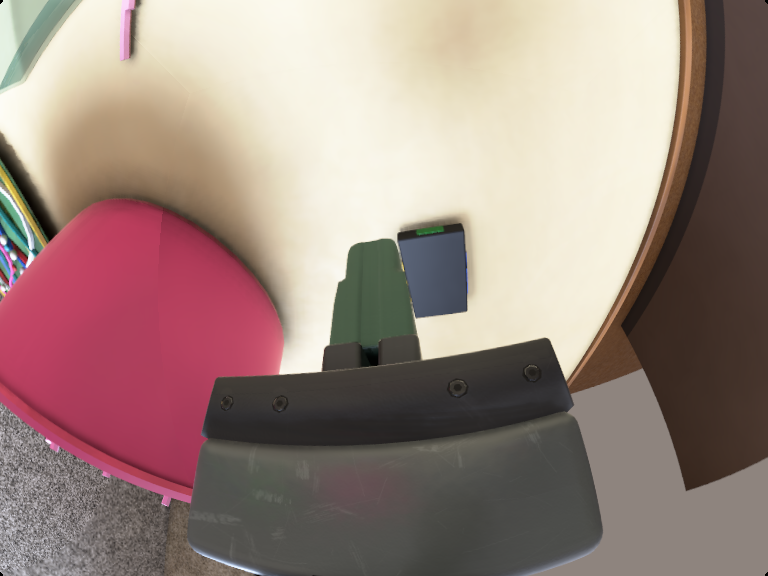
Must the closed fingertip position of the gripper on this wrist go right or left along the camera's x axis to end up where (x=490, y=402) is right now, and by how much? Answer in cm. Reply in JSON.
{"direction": "right", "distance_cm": 2.5}

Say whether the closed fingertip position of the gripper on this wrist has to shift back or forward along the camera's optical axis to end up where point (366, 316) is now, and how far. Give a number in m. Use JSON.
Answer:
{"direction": "back", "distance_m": 0.042}

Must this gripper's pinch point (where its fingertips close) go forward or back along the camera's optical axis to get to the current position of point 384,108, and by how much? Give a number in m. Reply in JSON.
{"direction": "forward", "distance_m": 0.049}

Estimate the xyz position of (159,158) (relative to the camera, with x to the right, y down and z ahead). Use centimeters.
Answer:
(-20.2, -11.7, 18.5)

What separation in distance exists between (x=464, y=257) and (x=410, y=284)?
0.06 m

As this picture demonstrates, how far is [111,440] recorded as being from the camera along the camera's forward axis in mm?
96

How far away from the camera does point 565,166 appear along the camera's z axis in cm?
20.6

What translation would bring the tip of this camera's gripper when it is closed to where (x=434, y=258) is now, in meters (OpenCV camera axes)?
(0.048, -0.020, 0.130)

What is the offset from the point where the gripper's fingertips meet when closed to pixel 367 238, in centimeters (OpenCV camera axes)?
(-1.4, -3.9, 13.1)

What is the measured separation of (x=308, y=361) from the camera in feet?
1.36

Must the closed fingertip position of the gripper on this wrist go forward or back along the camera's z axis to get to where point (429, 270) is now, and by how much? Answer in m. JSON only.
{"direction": "forward", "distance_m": 0.140}

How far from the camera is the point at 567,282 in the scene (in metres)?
0.31

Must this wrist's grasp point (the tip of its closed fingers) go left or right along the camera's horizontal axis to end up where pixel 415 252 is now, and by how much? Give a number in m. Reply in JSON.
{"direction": "right", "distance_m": 0.030}

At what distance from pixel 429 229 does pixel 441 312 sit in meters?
0.10

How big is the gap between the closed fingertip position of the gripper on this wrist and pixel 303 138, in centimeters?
13.7

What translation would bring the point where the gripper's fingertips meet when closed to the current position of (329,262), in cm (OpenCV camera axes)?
(-5.2, -1.8, 15.0)

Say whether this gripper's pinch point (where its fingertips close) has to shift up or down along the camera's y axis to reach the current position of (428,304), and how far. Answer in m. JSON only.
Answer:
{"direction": "down", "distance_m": 0.025}

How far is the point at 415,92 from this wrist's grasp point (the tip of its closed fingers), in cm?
14.0

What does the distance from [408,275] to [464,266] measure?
0.179ft

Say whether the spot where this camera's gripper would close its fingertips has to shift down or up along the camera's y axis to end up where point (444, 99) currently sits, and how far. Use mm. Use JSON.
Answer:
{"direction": "up", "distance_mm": 130}
